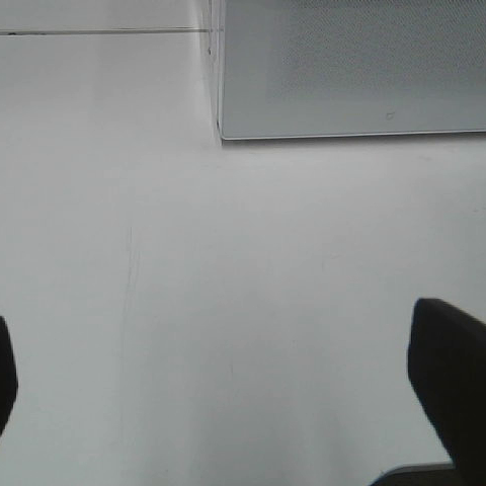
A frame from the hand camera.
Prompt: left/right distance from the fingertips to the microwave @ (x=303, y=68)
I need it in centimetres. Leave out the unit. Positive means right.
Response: 9.0

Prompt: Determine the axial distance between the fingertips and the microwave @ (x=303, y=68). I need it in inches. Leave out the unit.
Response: 15.5

